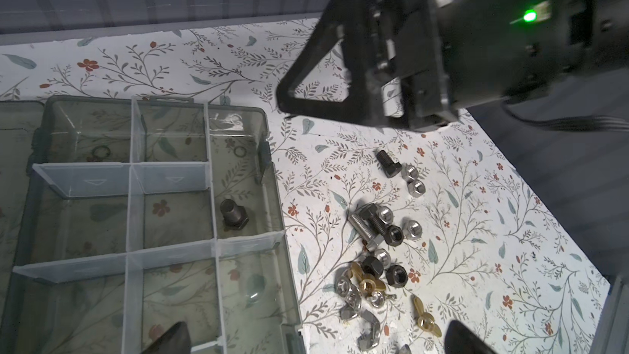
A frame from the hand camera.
The silver nut at pixel (417, 189) has a depth from the camera of 408 millimeters.
From the end effector fingertips to the black screw at pixel (391, 167) it is 324 millimeters.
Measured left/right from the fingertips, the silver nut at pixel (417, 189) sits 163 millimeters right.
Lining my fingers up with the translucent grey-green divided organiser box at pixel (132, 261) takes a sideways move of 145 millimeters left.
The camera is separated from the translucent grey-green divided organiser box by 205 millimeters.
